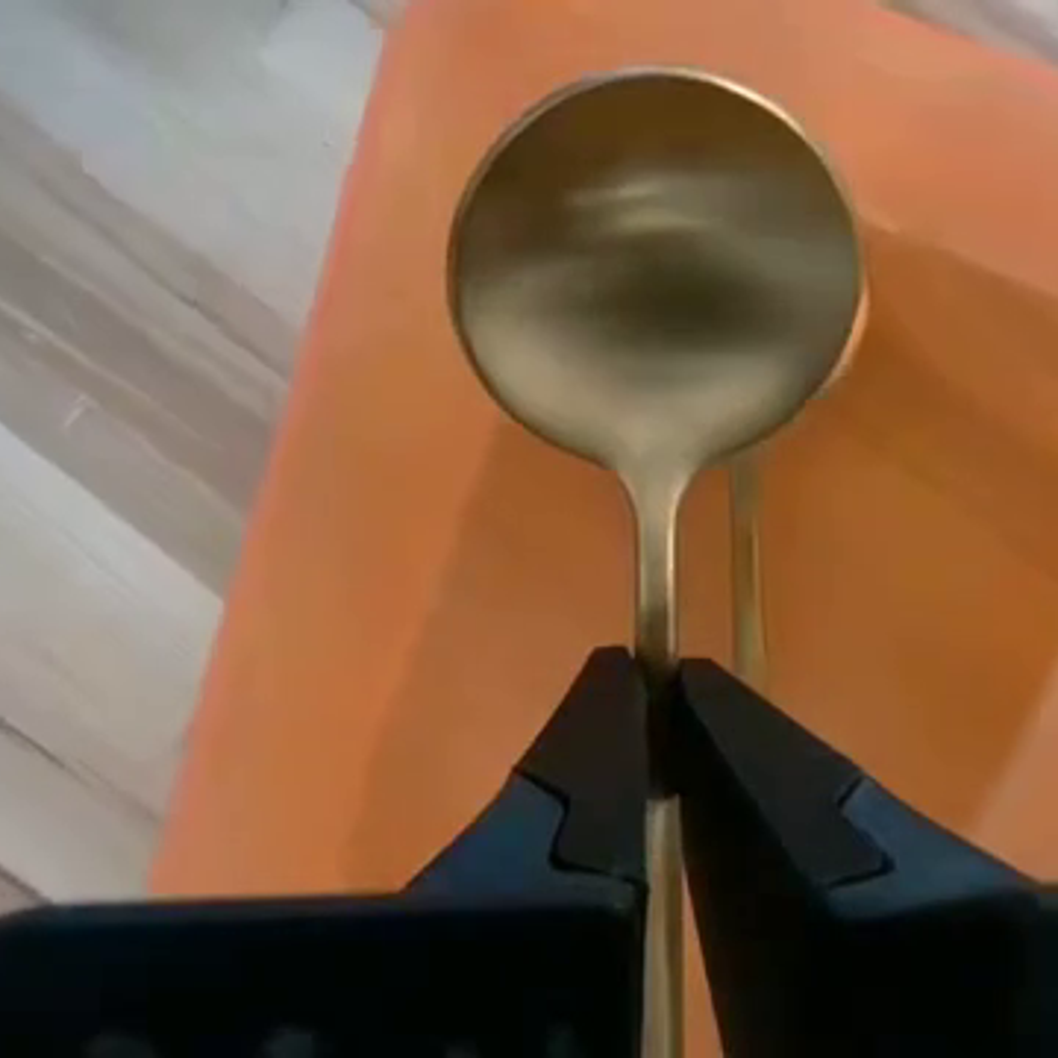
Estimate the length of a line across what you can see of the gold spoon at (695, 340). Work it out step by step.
Actual span ≈ 3.5 cm
Edge pixels: (533, 431), (860, 250)
Apparent span = √((860 − 533)² + (431 − 250)²) = 374 px
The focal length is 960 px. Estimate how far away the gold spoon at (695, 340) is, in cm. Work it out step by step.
Distance from the camera = focal length × actual span ÷ apparent span = 960 × 3.5 ÷ 374 = 9.0 cm
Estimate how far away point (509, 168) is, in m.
0.089
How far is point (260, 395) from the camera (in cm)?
17.8
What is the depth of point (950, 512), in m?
0.161
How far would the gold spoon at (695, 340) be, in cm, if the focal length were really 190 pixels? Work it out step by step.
Distance from the camera = focal length × actual span ÷ apparent span = 190 × 3.5 ÷ 374 = 1.8 cm
